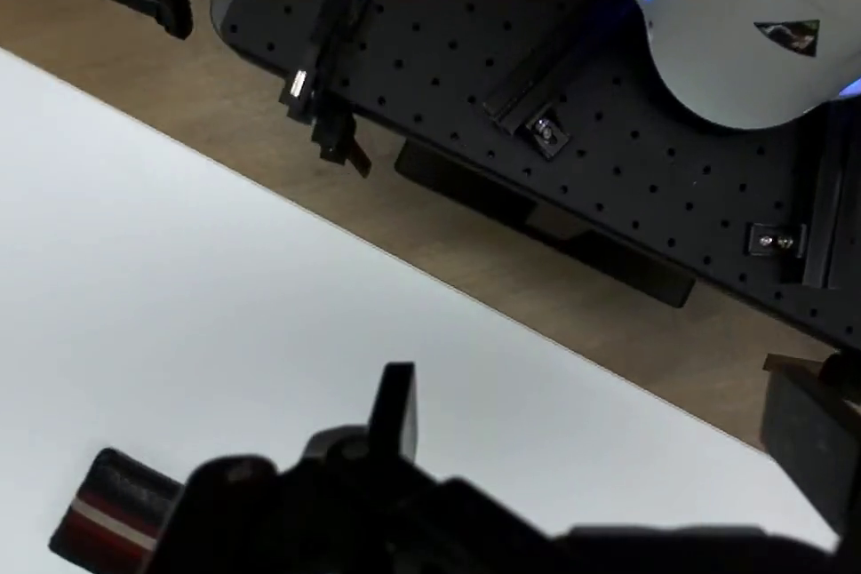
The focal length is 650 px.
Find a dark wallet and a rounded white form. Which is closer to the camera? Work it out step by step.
Dark wallet: at (109, 522), depth ≈ 50.3 cm
Rounded white form: at (753, 65), depth ≈ 37.7 cm
Comparison: 37.7 < 50.3
Answer: rounded white form
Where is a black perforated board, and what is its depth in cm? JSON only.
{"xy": [700, 188], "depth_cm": 48.7}
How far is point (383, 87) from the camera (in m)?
0.485
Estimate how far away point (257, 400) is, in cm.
52.9
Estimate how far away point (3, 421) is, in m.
0.531
